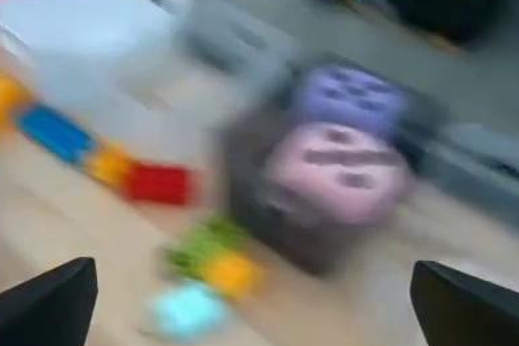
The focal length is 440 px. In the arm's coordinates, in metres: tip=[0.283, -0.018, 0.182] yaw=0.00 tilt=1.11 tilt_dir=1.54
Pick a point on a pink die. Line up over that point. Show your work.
Pink die: at (332, 165)
Going straight down, the gripper lands: below the picture
Error right in the picture: about 0.079 m
Error up in the picture: about 0.172 m
Picture right, in the arm's axes = (cos(yaw), sin(yaw)) = (cos(0.00), sin(0.00)) = (1.000, 0.000)
Picture up, in the arm's axes = (-sin(yaw), cos(yaw)) = (0.000, 1.000)
Move = error right * picture right + error up * picture up = 0.079 * (1.000, 0.000) + 0.172 * (0.000, 1.000) = (0.079, 0.172) m
Target = tip + move = (0.283, -0.018) + (0.079, 0.172) = (0.362, 0.154) m
Distance to move = sqrt(0.079^2 + 0.172^2) = 0.189 m
Lined up before the move (within 0.02 m)? 0.189 >= 0.02, so no
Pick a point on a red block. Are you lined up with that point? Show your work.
Red block: at (157, 181)
Going straight down, the gripper lands: below the picture
Error right in the picture: about -0.053 m
Error up in the picture: about 0.211 m
Picture right, in the arm's axes = (cos(yaw), sin(yaw)) = (cos(0.00), sin(0.00)) = (1.000, 0.000)
Picture up, in the arm's axes = (-sin(yaw), cos(yaw)) = (0.000, 1.000)
Move = error right * picture right + error up * picture up = -0.053 * (1.000, 0.000) + 0.211 * (0.000, 1.000) = (-0.053, 0.211) m
Target = tip + move = (0.283, -0.018) + (-0.053, 0.211) = (0.230, 0.193) m
Distance to move = sqrt((-0.053)^2 + 0.211^2) = 0.218 m
Lined up (within 0.02 m)? 0.218 >= 0.02, so no
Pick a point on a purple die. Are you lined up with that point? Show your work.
Purple die: at (346, 96)
Going straight down, the gripper lands: below the picture
Error right in the picture: about 0.108 m
Error up in the picture: about 0.263 m
Picture right, in the arm's axes = (cos(yaw), sin(yaw)) = (cos(0.00), sin(0.00)) = (1.000, 0.000)
Picture up, in the arm's axes = (-sin(yaw), cos(yaw)) = (0.000, 1.000)
Move = error right * picture right + error up * picture up = 0.108 * (1.000, 0.000) + 0.263 * (0.000, 1.000) = (0.108, 0.263) m
Target = tip + move = (0.283, -0.018) + (0.108, 0.263) = (0.391, 0.245) m
Distance to move = sqrt(0.108^2 + 0.263^2) = 0.284 m
Lined up (within 0.02 m)? 0.284 >= 0.02, so no
